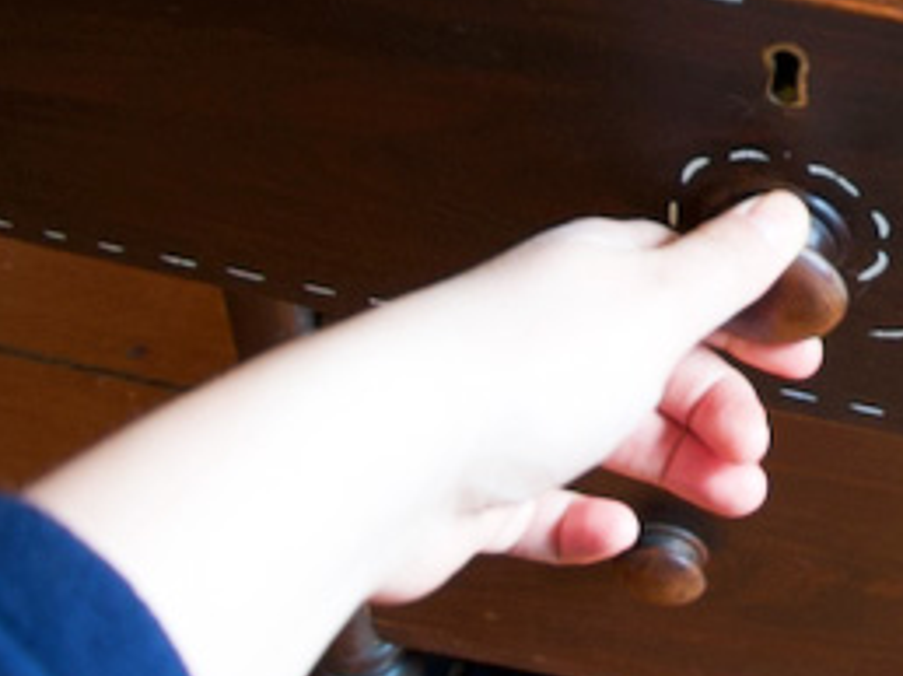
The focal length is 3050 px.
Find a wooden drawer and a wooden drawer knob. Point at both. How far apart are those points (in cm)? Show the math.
Wooden drawer: at (824, 71), depth ~ 77.2 cm
Wooden drawer knob: at (803, 288), depth ~ 80.7 cm
Gap across the image ~ 5.8 cm
Depth gap = 80.7 - 77.2 = 3.5 cm
Straight-line distance = sqrt(gap across the image**2 + depth gap**2) = sqrt(5.8**2 + 3.5**2) = 6.8 cm
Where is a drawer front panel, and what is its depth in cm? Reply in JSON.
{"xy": [901, 110], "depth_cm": 77.8}
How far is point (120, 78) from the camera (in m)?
0.827
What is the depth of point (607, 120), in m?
0.802
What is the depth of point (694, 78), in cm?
78.4
